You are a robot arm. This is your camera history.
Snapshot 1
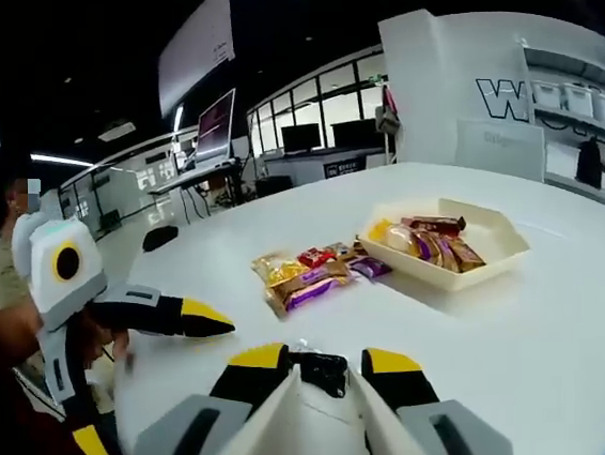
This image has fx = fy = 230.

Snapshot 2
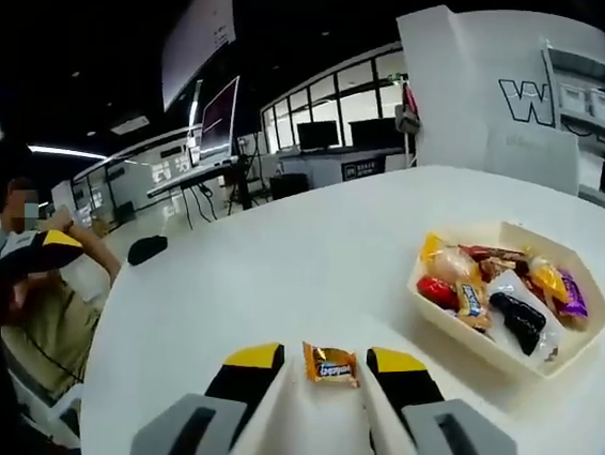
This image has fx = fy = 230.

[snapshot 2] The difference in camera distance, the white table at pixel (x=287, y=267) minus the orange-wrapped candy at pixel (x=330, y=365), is 0.152 m.
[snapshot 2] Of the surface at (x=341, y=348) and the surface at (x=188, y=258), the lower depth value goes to the surface at (x=341, y=348).
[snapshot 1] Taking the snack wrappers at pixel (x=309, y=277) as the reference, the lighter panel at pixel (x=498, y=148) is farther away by 0.453 m.
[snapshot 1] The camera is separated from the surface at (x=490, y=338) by 0.108 m.
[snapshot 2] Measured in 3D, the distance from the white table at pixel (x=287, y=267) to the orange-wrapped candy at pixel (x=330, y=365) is 0.159 m.
